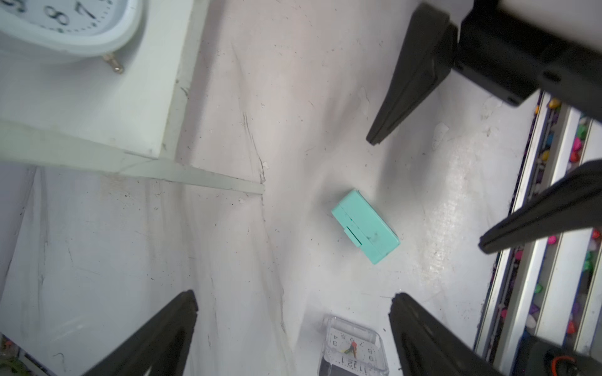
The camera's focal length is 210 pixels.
Question: Estimate the distance from the camera to pixel <365, 54>.
Answer: Approximately 26.1 centimeters.

Question: Estimate the distance from the camera to pixel <497, 30>.
Answer: Approximately 11.8 centimeters.

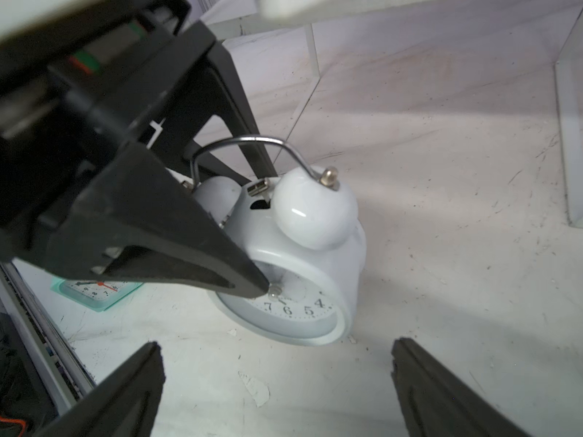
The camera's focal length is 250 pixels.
Question: Estimate the distance from the camera to pixel <226, 189>.
Answer: Approximately 11.6 centimeters.

Question: Estimate the distance from the camera to pixel <40, 18>.
Answer: Approximately 5.7 centimeters.

